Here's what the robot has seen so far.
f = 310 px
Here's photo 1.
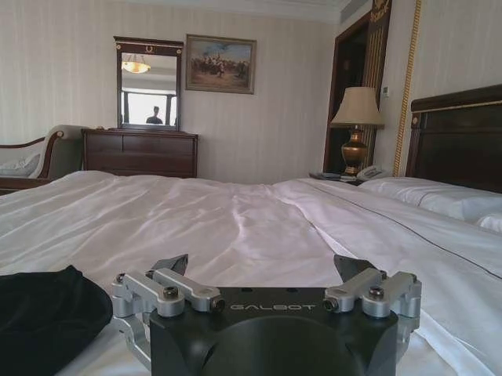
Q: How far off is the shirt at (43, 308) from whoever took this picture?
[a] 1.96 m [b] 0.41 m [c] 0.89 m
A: b
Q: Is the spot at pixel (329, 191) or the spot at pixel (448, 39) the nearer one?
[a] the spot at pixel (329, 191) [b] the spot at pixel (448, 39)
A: a
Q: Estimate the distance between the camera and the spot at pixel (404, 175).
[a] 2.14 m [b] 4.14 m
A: a
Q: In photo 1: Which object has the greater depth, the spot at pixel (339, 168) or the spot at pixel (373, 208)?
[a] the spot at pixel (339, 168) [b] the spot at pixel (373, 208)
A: a
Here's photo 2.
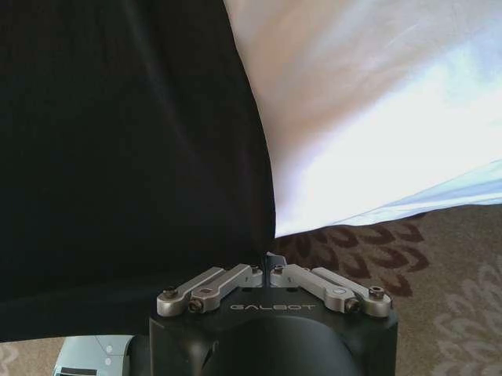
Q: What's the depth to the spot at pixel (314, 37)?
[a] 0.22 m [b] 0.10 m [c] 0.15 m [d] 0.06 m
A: a
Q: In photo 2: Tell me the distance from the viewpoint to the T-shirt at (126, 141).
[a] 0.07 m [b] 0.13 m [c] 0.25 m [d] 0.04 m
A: c
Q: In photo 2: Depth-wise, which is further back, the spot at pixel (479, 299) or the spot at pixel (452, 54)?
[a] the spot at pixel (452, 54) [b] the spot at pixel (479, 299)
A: b
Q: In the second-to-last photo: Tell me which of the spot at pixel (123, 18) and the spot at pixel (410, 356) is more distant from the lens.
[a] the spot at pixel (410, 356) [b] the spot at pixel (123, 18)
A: b
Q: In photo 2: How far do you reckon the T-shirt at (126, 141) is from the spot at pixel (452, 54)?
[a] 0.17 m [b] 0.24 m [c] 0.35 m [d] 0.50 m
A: b
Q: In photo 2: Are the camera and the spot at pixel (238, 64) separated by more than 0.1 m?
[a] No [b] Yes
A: b
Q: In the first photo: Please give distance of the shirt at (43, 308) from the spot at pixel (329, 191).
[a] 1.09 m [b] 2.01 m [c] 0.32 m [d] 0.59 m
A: a
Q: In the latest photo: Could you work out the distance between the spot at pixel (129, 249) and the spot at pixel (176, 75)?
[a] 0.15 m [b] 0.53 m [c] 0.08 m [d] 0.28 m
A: a
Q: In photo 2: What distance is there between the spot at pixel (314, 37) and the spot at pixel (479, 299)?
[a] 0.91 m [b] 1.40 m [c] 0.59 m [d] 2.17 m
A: a
